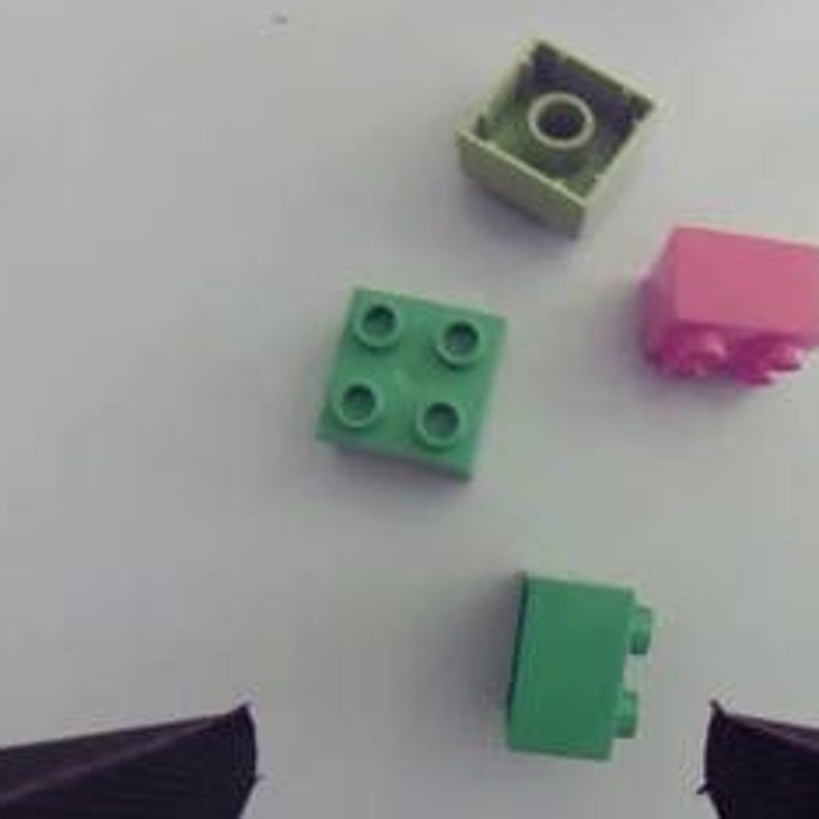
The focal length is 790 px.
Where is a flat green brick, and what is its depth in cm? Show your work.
Pixel: (414, 376)
Edge pixels: (332, 361), (488, 400)
Apparent size = √((488 − 332)² + (400 − 361)²) = 161 px
Real size ≈ 3.1 cm
Distance from the camera = focal length × real size / apparent size = 790 × 3.1 / 161 = 15.2 cm
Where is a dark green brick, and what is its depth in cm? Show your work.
Pixel: (582, 666)
Edge pixels: (566, 758), (590, 581)
Apparent size = √((590 − 566)² + (758 − 581)²) = 179 px
Real size ≈ 3.2 cm
Distance from the camera = focal length × real size / apparent size = 790 × 3.2 / 179 = 14.1 cm
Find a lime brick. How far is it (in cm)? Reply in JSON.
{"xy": [554, 131], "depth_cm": 15.6}
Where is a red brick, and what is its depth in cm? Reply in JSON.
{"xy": [740, 302], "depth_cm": 13.7}
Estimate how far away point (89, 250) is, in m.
0.172
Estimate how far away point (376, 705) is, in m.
0.169
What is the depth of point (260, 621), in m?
0.170
